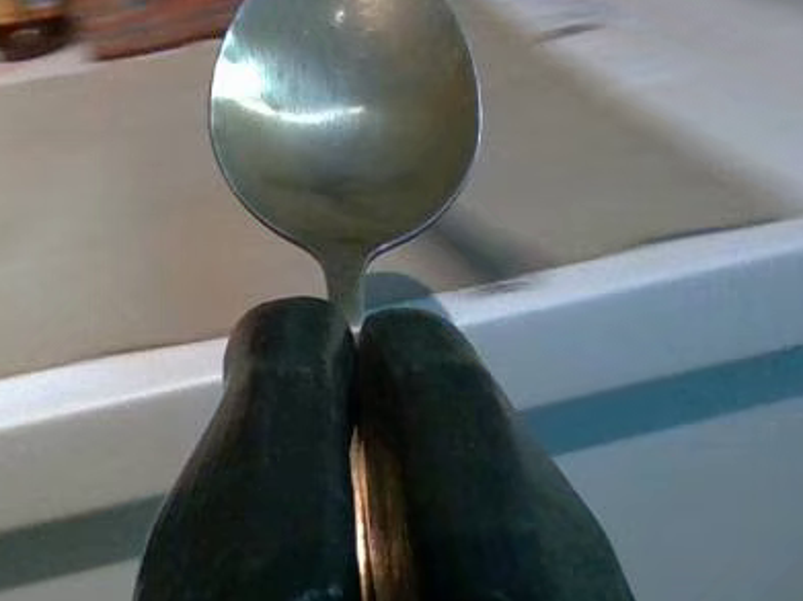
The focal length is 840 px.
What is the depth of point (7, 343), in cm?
24.2
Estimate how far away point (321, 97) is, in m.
0.132
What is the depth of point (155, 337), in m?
0.233
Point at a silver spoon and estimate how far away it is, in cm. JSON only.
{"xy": [343, 85], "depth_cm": 13.2}
